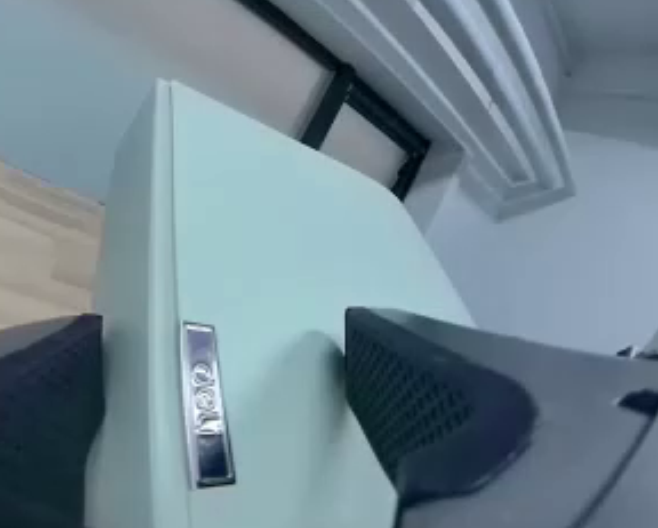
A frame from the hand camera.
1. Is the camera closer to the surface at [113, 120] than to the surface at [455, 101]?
yes
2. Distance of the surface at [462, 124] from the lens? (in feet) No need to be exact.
6
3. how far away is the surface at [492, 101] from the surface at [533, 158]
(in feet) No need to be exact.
2
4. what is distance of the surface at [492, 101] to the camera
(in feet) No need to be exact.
6
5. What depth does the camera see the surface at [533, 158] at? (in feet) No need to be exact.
7
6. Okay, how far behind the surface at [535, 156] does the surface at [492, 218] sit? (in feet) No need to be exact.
2
